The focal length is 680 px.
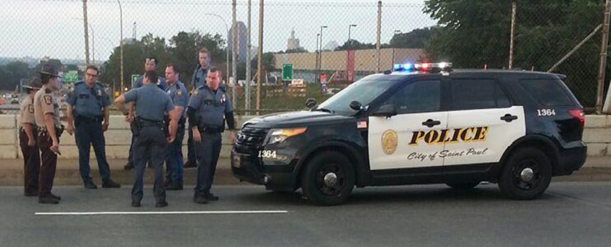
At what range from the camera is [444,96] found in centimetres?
864

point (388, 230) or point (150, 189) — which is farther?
point (150, 189)

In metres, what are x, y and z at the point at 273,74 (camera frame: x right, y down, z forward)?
(-0.71, -1.11, 15.41)

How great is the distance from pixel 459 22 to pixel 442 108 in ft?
51.1

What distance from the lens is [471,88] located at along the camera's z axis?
8789 millimetres

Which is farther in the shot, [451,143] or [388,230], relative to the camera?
[451,143]

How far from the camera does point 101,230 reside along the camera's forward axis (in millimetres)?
6879

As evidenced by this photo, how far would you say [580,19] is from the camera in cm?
1714

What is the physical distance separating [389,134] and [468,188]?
2297mm

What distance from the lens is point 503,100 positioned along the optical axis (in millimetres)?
8828

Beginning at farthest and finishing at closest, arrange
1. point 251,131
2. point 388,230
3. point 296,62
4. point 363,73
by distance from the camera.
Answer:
point 296,62 → point 363,73 → point 251,131 → point 388,230

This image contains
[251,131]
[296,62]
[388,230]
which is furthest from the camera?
[296,62]

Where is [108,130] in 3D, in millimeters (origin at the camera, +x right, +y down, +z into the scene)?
(-3344, 113, 11562)

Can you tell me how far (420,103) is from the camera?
8.55 m

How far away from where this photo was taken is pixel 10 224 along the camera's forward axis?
23.2ft

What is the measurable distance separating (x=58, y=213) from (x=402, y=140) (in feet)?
13.6

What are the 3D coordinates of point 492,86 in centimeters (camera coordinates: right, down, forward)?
(243, -48, 888)

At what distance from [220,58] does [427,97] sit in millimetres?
12756

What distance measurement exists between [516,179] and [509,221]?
4.88 ft

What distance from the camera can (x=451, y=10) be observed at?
22672 mm

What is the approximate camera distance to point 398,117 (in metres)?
8.38

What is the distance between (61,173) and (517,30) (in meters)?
12.4

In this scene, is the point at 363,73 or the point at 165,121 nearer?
the point at 165,121
